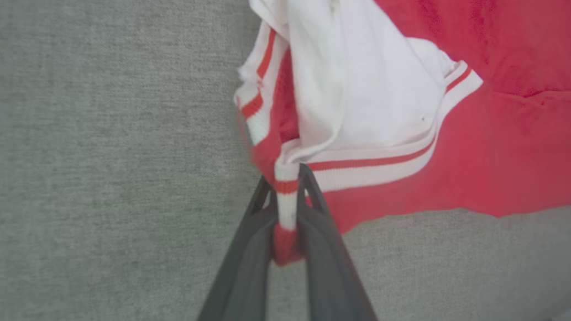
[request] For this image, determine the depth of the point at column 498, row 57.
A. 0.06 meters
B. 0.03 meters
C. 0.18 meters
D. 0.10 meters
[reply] C. 0.18 meters
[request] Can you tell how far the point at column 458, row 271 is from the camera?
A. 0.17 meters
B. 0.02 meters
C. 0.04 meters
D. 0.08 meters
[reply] A. 0.17 meters
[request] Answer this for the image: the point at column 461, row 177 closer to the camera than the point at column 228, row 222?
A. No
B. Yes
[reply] A. No
